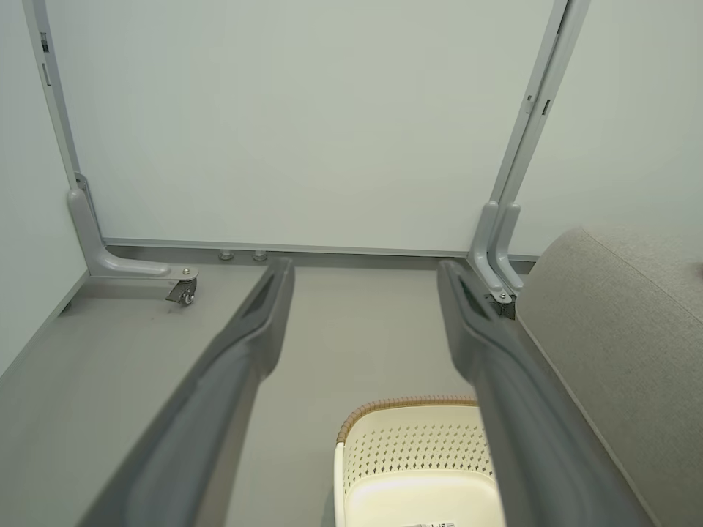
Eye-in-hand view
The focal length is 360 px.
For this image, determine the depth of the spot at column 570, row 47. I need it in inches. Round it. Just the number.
29
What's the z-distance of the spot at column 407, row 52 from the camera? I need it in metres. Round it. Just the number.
0.70
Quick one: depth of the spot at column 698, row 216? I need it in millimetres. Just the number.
1034
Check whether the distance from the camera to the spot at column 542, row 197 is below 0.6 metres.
No
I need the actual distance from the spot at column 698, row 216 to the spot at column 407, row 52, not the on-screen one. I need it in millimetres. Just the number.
1035
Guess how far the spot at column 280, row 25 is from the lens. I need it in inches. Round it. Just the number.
25
